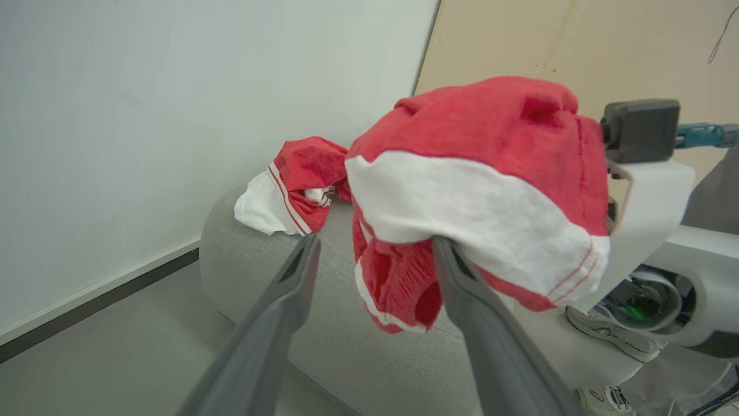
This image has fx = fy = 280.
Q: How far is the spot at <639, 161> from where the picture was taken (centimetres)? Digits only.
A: 15.6
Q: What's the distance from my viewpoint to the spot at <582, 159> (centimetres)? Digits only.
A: 14.1
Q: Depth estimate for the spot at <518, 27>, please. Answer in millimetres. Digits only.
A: 1238
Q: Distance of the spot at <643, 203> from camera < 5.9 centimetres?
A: No.
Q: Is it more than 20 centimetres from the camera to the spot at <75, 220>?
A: Yes.
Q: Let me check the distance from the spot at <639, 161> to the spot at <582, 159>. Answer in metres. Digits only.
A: 0.049
